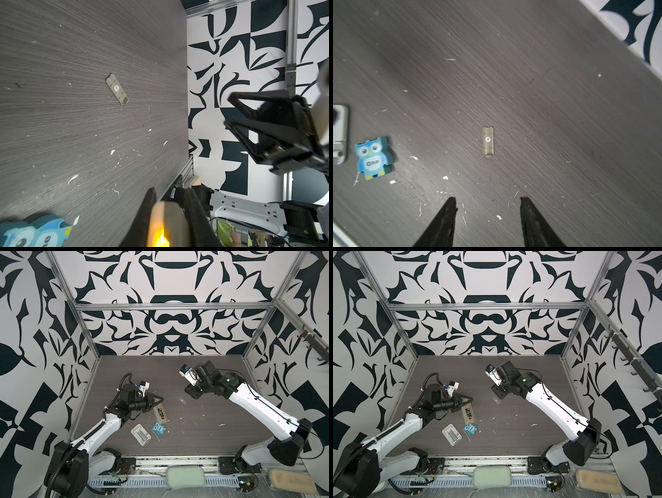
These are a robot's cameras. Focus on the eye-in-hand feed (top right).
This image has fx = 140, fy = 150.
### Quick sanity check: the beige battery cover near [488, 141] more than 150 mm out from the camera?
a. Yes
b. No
a

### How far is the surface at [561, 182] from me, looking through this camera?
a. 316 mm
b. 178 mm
a

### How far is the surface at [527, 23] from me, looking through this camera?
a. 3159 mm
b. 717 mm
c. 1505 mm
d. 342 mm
d

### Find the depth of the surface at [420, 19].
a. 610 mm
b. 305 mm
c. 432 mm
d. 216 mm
b

